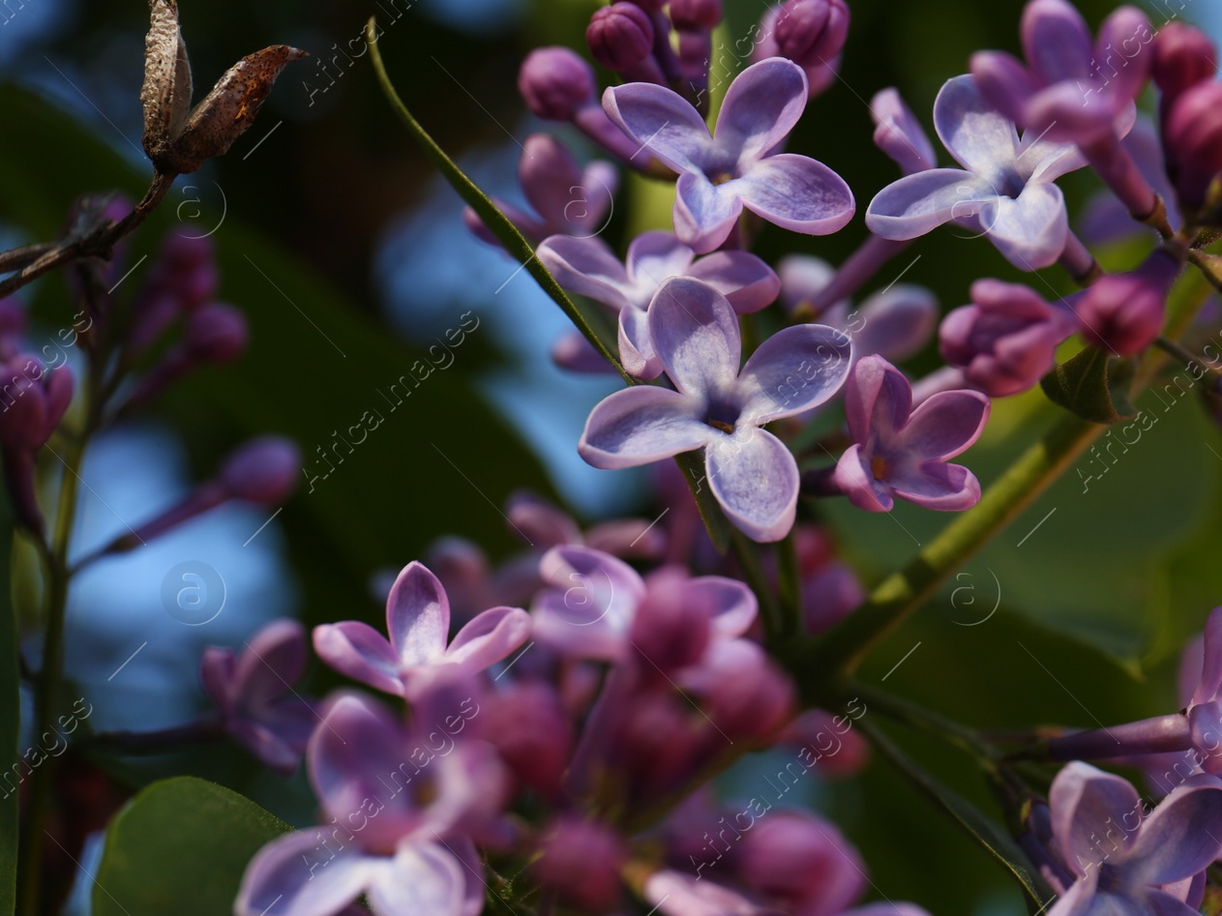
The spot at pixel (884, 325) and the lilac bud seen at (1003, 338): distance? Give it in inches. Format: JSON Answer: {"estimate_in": 1.9}
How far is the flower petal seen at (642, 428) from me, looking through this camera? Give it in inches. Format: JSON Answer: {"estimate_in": 5.5}
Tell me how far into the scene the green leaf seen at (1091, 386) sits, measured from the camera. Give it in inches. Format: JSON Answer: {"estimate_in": 5.7}
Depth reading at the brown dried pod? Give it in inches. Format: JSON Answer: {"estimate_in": 5.5}
